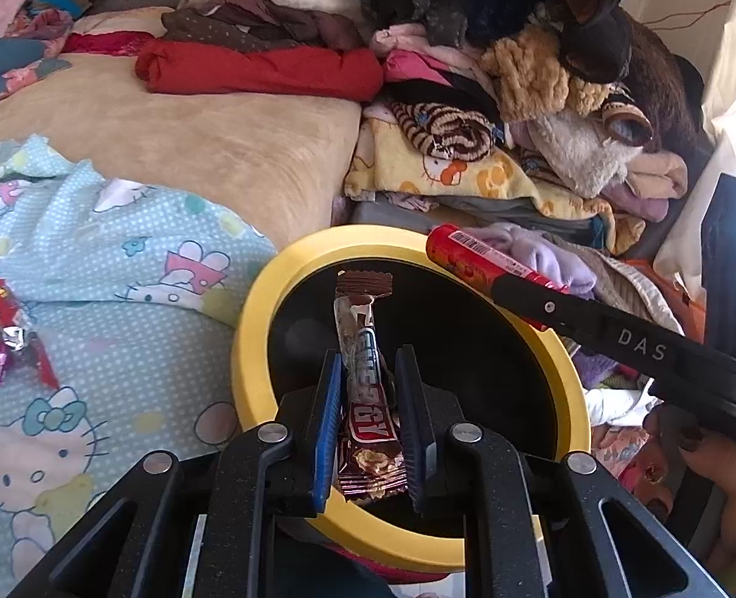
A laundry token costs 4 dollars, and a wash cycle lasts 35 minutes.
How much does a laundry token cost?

4 dollars

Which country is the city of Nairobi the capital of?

Nairobi is the capital of Kenya.

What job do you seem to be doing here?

Putting a wrapped snack into a round container

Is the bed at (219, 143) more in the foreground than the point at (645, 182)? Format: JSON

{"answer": true}

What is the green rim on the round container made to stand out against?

The round container's rim is yellow, not green, and it stands out against the black inside.

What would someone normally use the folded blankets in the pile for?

Keeping warm

